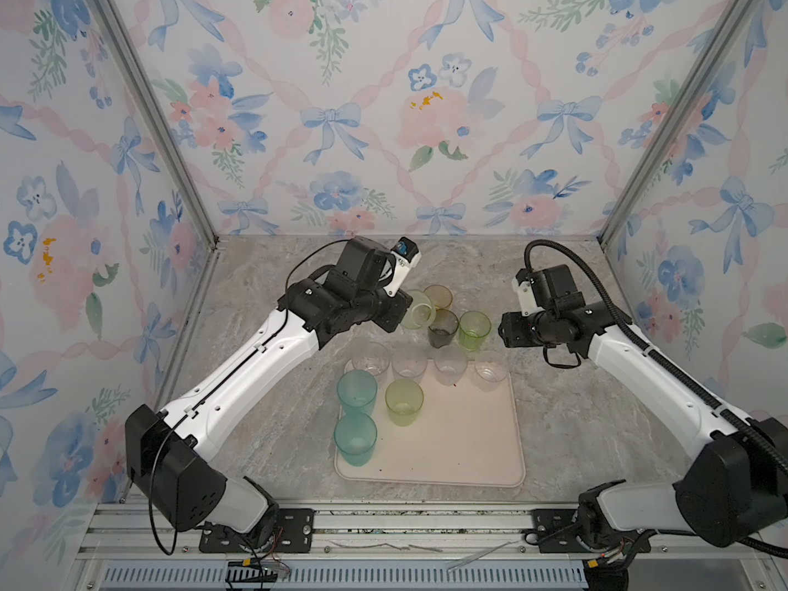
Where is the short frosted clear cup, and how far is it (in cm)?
(450, 362), 94.9 cm
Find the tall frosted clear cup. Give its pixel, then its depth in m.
(410, 360), 0.936 m
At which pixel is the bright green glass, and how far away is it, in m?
(470, 330), 1.029 m
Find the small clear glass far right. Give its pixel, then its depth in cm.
(490, 368), 94.7 cm
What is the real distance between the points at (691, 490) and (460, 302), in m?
0.659
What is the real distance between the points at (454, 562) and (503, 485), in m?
0.165
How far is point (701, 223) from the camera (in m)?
0.913
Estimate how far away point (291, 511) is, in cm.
77.4
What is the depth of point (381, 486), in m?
0.811
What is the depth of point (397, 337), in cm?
103.3
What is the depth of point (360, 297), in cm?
60.3
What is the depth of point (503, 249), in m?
1.229
